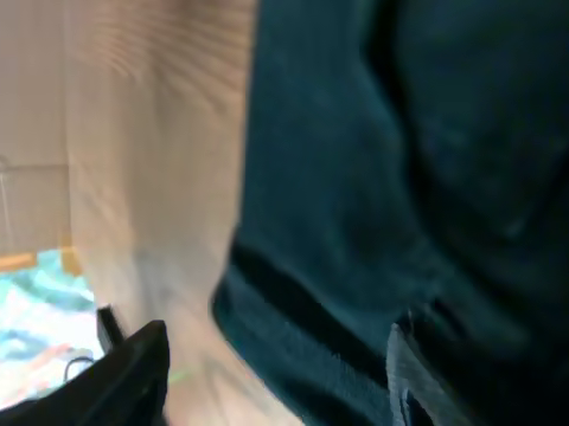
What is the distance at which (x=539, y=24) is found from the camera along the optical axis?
0.376 ft

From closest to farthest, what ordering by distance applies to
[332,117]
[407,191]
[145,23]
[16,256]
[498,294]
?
[498,294] < [407,191] < [332,117] < [145,23] < [16,256]

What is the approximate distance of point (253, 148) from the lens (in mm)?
243

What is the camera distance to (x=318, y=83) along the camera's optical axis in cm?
19.1

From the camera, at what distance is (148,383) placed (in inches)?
3.14

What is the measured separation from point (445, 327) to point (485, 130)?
7.4cm

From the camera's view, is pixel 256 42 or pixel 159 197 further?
pixel 159 197

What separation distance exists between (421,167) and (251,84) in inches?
5.14

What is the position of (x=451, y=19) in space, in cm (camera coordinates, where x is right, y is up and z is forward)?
(5.9, 6.9, 13.6)

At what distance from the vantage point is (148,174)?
0.417 metres

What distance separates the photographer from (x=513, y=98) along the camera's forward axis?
0.401ft

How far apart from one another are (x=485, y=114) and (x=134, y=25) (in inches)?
15.73

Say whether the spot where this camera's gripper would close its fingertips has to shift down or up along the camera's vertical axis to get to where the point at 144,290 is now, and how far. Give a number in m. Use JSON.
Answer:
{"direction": "down", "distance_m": 0.061}

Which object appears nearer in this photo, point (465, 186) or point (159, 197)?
point (465, 186)

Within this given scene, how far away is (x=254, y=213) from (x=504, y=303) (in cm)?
15.0

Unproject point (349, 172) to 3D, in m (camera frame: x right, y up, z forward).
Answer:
(0.030, 0.019, 0.179)

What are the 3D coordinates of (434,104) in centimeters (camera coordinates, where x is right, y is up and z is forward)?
(5.6, 4.1, 14.4)

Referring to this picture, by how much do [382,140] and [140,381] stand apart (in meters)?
0.130

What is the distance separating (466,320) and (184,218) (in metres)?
0.264

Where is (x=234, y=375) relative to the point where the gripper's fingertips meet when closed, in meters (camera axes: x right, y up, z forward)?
(-0.038, -0.094, 0.207)

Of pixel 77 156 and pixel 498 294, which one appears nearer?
pixel 498 294

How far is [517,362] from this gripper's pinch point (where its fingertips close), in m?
0.087

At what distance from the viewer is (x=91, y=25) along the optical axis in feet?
1.832

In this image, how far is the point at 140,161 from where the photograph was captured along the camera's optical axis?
43.6 cm

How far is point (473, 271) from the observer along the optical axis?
137 mm

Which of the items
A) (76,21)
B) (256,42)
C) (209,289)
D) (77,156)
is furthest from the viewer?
(77,156)

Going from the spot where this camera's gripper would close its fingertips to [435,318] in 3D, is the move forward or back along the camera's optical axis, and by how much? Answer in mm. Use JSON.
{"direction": "forward", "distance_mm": 56}
